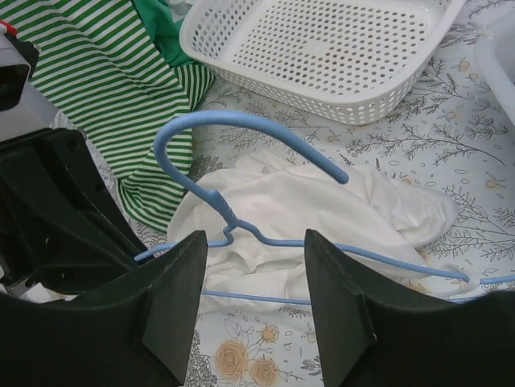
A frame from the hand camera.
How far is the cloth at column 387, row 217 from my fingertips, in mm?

204

